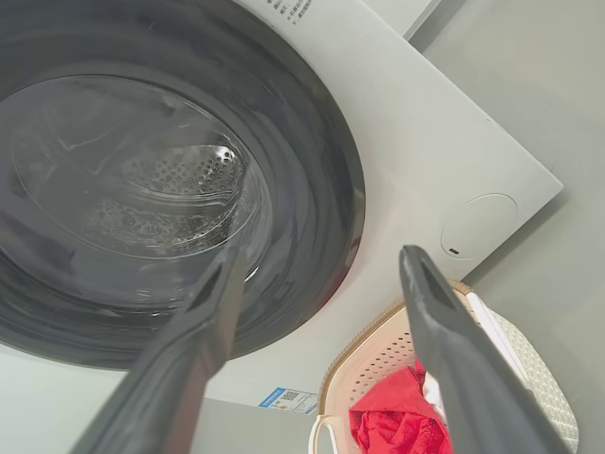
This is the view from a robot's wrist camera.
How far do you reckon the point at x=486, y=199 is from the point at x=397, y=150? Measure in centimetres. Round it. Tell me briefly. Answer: The point at x=486, y=199 and the point at x=397, y=150 are 15cm apart.
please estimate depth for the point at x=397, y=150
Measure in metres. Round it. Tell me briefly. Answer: The distance between the lens and the point at x=397, y=150 is 0.44m.
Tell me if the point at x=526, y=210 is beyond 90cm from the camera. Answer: No.
